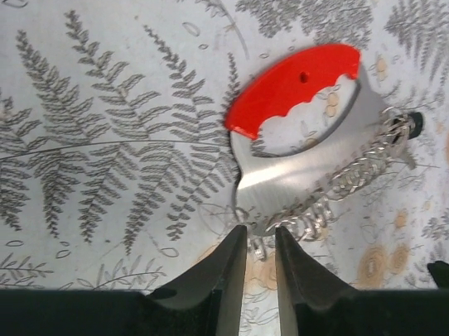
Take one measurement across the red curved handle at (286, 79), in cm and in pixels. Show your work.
Physical span ≈ 2.6 cm
Edge pixels: (277, 63), (300, 102)
Span in the image = √((300 − 277)² + (102 − 63)²) = 45 px
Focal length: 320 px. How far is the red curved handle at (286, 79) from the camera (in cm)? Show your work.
Depth = focal length × physical span ÷ span in the image = 320 × 2.6 ÷ 45 = 18.5 cm
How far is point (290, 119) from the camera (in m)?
0.195
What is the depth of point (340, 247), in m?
0.241
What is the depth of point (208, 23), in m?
0.156
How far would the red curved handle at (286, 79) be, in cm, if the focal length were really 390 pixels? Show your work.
Depth = focal length × physical span ÷ span in the image = 390 × 2.6 ÷ 45 = 22.5 cm
